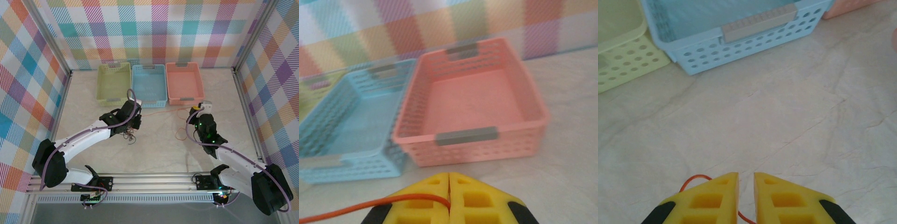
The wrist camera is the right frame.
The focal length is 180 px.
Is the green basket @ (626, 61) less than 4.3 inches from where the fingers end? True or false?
false
